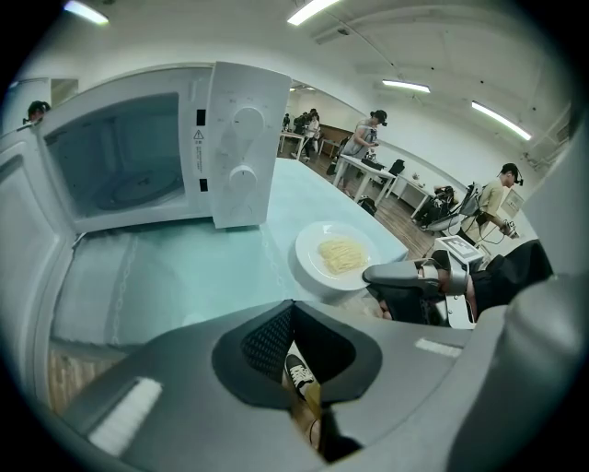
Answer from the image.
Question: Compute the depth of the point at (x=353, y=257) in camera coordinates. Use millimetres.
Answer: 232 mm.

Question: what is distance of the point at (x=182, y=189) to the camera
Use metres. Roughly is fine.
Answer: 0.24 m.

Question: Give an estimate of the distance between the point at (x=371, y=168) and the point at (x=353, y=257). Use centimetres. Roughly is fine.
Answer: 198 cm.

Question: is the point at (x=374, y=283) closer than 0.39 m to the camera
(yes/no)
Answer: Yes.

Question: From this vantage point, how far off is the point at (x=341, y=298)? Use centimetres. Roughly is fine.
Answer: 20 cm.

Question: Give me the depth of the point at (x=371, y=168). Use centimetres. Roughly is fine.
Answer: 168 cm.

